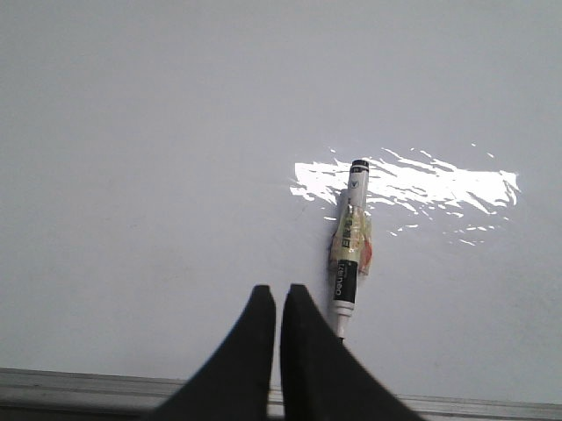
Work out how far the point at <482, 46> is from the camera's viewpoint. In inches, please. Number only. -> 17
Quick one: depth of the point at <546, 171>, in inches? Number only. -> 15
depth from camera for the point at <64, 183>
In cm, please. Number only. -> 33
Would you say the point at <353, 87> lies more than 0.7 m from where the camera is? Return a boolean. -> false
